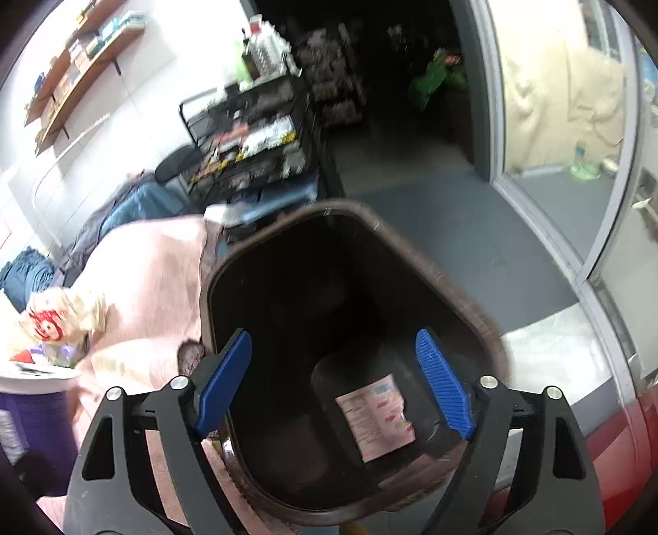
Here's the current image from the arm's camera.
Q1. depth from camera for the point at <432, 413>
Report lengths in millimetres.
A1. 350 millimetres

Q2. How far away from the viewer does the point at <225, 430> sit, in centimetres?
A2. 14.4 centimetres

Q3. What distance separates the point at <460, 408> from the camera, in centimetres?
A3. 6.5 centimetres

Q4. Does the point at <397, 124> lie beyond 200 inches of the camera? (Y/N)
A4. N

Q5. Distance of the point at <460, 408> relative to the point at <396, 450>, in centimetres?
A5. 36.7 centimetres

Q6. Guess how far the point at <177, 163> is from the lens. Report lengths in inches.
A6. 39.3 inches

